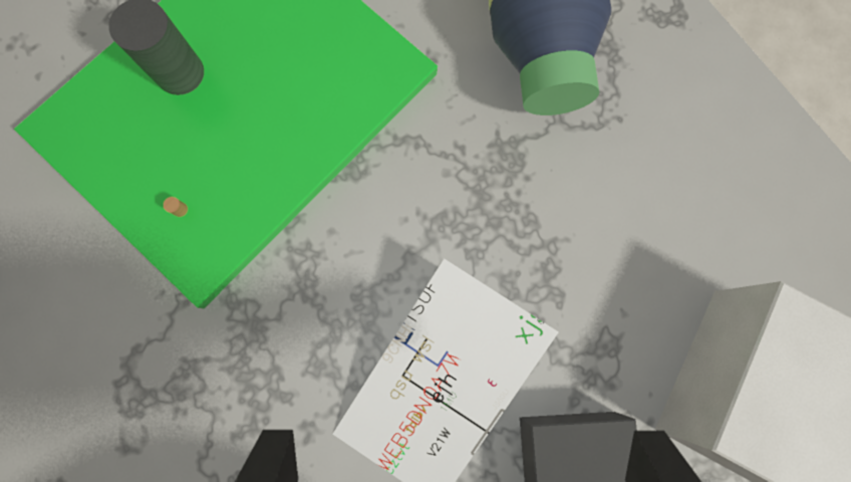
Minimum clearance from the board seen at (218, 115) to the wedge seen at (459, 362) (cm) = 6.0 centimetres
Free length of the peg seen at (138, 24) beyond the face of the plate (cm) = 3.6 centimetres
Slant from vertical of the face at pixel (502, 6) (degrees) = 24°
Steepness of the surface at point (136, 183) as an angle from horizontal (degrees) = 0°
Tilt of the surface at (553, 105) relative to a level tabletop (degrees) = 90°
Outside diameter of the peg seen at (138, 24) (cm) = 2.1 centimetres
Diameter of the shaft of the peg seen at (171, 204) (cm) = 0.6 centimetres
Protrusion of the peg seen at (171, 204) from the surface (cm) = 0.8 centimetres
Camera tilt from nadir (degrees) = 10°
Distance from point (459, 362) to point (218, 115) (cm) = 14.3 centimetres
